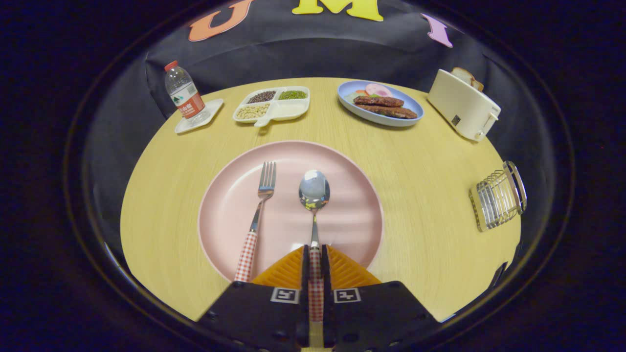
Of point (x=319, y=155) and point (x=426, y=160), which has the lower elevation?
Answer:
Point (x=426, y=160) is lower.
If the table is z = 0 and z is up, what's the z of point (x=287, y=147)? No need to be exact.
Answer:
Its height is 24mm.
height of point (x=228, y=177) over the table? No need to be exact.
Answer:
It's 23mm up.
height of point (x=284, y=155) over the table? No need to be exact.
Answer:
It's 16mm up.
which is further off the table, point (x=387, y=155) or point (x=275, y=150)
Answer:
Point (x=275, y=150) is higher.
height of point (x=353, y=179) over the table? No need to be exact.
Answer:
It's 17mm up.
